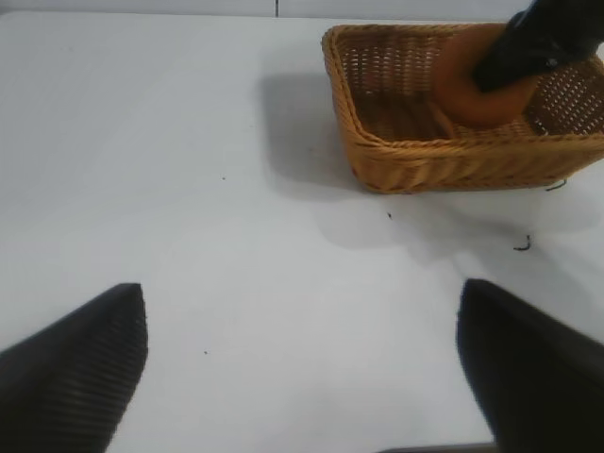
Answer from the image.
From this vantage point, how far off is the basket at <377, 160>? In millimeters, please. Approx. 406 millimeters
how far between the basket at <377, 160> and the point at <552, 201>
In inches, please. Approx. 8.0 inches
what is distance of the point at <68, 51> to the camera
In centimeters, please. Approx. 58.1 centimeters
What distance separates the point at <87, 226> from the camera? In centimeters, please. Approx. 42.4 centimeters
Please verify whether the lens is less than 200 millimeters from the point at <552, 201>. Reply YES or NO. NO
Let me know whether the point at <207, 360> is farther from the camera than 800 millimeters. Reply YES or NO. NO
